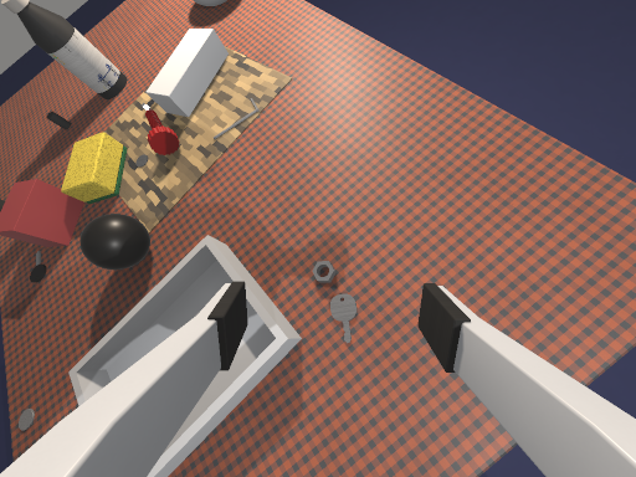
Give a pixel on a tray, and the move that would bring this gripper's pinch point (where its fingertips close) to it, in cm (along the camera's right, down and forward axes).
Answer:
(173, 313), offset (-17.1, 5.0, 16.3)

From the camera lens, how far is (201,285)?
0.30 m

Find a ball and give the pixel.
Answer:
[114,241]

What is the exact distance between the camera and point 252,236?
1.016 feet

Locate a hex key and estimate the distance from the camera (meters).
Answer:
(239, 121), 0.374 meters

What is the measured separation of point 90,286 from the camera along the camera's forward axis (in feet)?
1.17

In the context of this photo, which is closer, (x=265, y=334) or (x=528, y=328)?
(x=528, y=328)

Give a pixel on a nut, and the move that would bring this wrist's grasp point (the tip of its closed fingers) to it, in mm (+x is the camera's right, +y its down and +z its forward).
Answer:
[319, 267], offset (-6, -5, 129)

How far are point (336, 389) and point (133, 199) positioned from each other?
0.37 meters

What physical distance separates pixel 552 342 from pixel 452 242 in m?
0.10

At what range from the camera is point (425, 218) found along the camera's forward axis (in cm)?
26.0

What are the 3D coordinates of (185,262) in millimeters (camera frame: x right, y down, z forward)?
(-139, 25, 281)

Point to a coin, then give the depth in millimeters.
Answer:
[142,160], 408 millimeters

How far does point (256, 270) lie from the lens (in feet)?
0.96

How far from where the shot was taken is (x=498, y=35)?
1.40 metres

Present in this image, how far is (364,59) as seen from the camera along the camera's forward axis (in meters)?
0.35

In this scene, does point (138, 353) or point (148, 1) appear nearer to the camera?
point (138, 353)

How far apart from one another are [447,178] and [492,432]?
0.21 metres

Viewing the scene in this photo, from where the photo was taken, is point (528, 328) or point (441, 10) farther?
point (441, 10)

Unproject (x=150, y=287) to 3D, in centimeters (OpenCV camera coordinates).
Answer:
(-20.3, 6.0, 32.7)

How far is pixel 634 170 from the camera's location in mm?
1024

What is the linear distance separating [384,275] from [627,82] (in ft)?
5.52

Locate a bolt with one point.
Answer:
(160, 136)
